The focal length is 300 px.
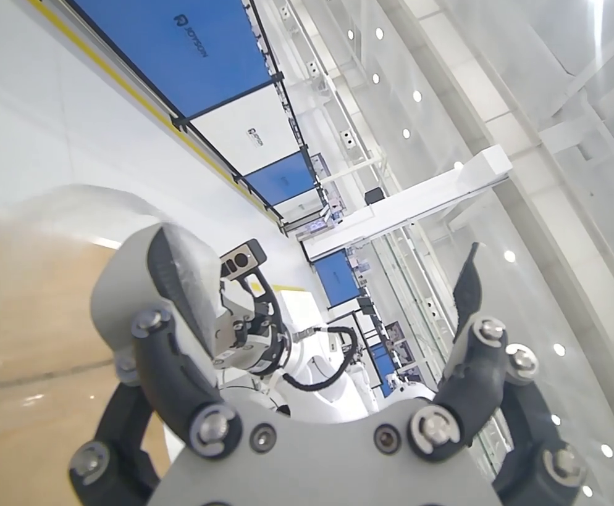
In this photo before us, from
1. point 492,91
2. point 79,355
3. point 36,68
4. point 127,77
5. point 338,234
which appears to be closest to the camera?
point 79,355

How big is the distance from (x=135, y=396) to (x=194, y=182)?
3.04 m

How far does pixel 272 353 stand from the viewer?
337 mm

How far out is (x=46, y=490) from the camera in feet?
0.60

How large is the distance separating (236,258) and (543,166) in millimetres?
5854

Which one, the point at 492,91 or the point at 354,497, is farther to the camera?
the point at 492,91

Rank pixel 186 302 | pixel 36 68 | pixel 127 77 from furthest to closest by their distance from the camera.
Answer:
pixel 127 77 > pixel 36 68 > pixel 186 302

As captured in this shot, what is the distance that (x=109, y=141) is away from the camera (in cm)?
178.6

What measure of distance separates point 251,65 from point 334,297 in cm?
525.0

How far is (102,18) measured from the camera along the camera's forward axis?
70.31 inches

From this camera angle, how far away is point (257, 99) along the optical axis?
2.96 metres

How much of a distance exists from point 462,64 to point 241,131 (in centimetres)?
428.4

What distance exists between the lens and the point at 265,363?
337 millimetres

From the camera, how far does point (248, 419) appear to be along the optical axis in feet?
0.21

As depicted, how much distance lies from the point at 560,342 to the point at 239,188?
6269 millimetres

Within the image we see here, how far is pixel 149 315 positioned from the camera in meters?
0.08

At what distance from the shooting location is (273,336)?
0.34 metres

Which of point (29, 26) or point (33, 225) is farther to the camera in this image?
point (29, 26)

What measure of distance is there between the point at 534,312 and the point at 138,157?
6600 mm

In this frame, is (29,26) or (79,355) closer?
(79,355)

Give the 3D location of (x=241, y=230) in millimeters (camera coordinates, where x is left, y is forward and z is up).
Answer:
(810, 3713, 283)

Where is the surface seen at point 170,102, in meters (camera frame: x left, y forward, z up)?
(1.235, 2.603, 1.362)

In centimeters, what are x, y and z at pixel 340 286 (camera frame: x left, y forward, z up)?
(-79.3, 688.6, -76.2)
